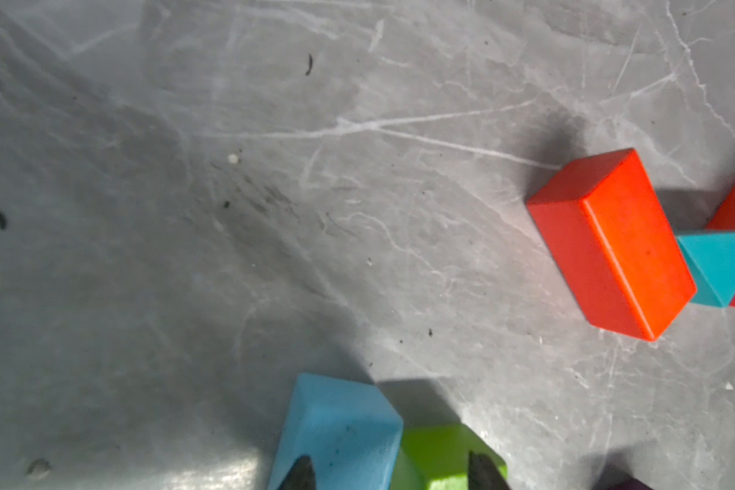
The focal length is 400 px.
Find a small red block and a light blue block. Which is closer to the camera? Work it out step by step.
Small red block: at (596, 211), depth ≈ 13.1 cm
Light blue block: at (718, 253), depth ≈ 15.2 cm
Comparison: 13.1 < 15.2
Answer: small red block
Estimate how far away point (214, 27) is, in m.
0.115
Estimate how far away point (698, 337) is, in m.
0.194
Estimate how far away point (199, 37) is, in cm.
11.3
